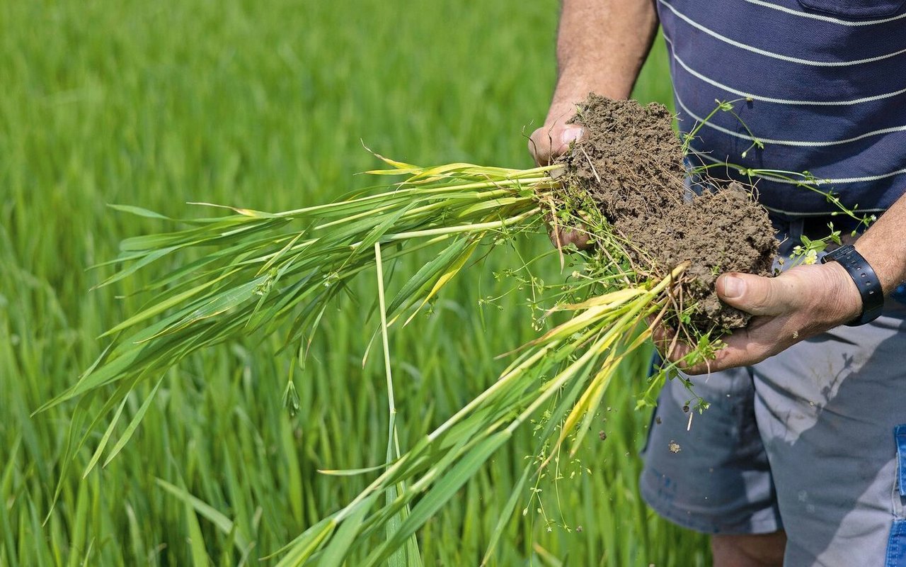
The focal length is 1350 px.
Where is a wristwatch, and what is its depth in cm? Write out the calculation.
Pixel: (861, 282)
Opposite edges: (843, 246), (877, 317)
Size in pixels = √((877 − 843)² + (317 − 246)²) = 79 px
Actual size ≈ 6.5 cm
Depth = focal length × actual size / size in pixels = 1350 × 6.5 / 79 = 111.1 cm
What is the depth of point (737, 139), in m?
1.242
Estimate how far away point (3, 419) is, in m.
1.598
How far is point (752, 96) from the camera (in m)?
1.212
